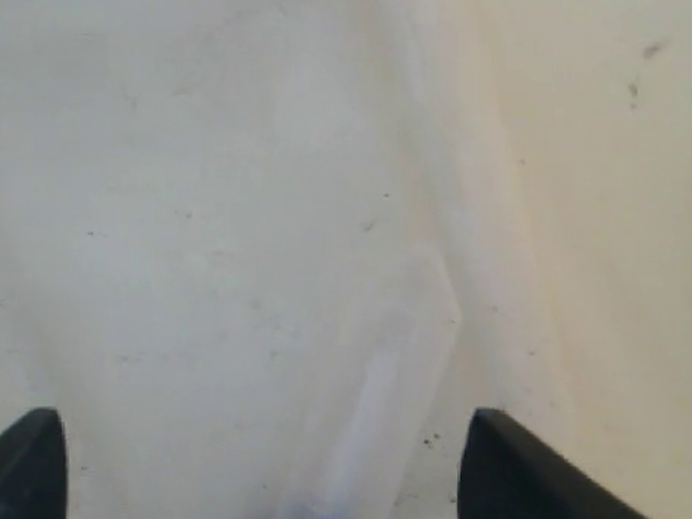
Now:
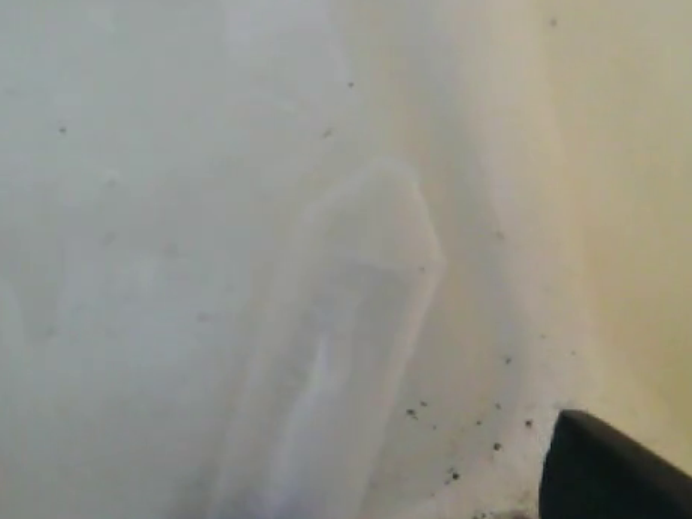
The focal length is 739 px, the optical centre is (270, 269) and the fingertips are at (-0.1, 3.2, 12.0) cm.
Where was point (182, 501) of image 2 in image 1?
[252, 500]
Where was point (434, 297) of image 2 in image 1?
[453, 346]
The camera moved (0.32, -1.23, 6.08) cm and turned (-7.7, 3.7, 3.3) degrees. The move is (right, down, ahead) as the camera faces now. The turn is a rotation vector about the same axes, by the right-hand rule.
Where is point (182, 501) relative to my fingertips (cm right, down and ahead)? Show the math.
Same point in image 1: (252, 500)
Lens distortion: small
With the camera's turn undone = (252, 500) rotated by (7.7, -3.7, -3.3) degrees = (216, 397)
Shift in y = 397 - 501 = -104 px
Pixels from centre = 397 - 269 = 128 px
Depth = (focal length * move down - pixels from centre * move ahead) / shift = (739 * (-1.23) - 128 * 6.08) / (-104) = (-908.97 - 778.24) / (-104) = -1687.21 / (-104) = 16.2 cm
Right of the camera = (x - centre x) * depth / focal length = (182 - 270) * 16.2 / 739 = -1.9 cm
Down from the camera = (y - centre y) * depth / focal length = (501 - 269) * 16.2 / 739 = 5.1 cm
Offset = (right, down, depth) - fingertips = (-1.9, 5.1, 16.2) - (-0.1, 3.2, 12.0) = (-1.8, 1.9, 4.2) cm
Between the fingers? no
